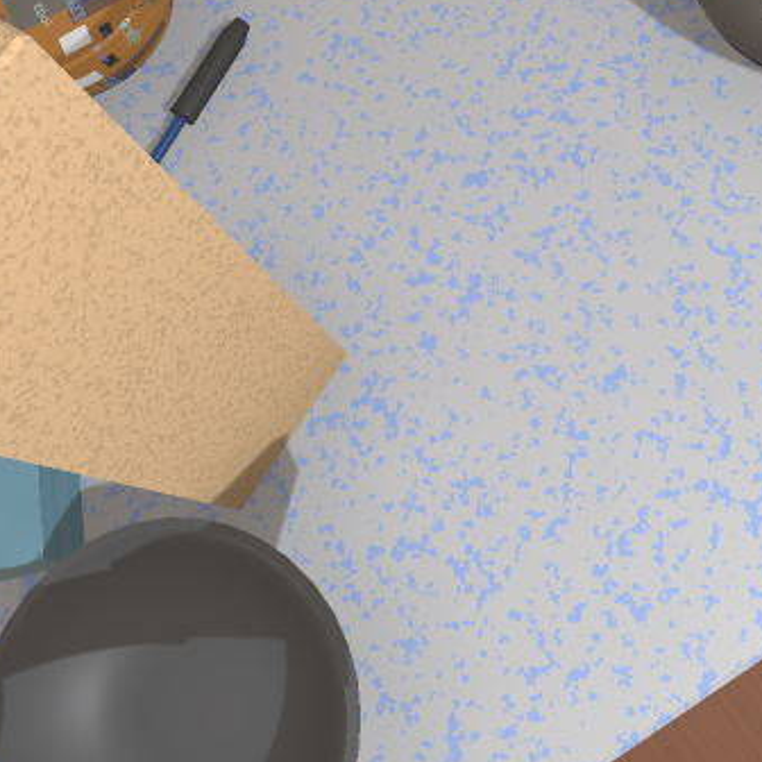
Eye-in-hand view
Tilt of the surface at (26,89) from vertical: 0 deg
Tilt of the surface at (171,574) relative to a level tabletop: 47 deg
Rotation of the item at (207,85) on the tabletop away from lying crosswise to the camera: 60 deg
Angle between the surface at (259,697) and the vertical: 90 deg
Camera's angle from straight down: 18 deg
